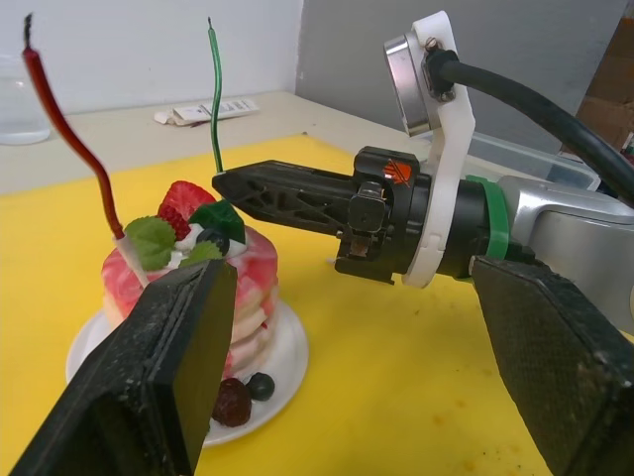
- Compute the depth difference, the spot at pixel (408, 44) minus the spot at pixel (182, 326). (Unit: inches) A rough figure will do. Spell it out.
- Three inches
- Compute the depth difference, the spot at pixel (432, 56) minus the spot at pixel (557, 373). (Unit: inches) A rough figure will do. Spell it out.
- Three inches
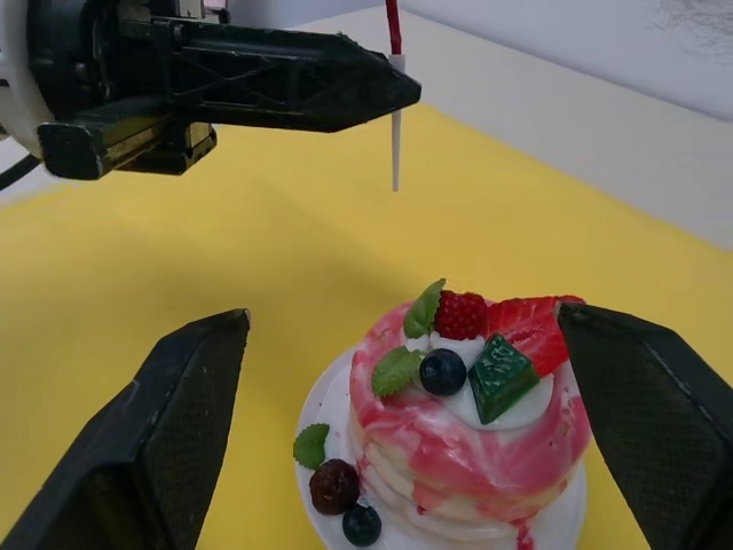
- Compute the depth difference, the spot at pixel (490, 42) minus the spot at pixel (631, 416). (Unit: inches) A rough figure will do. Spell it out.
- Twenty-four inches
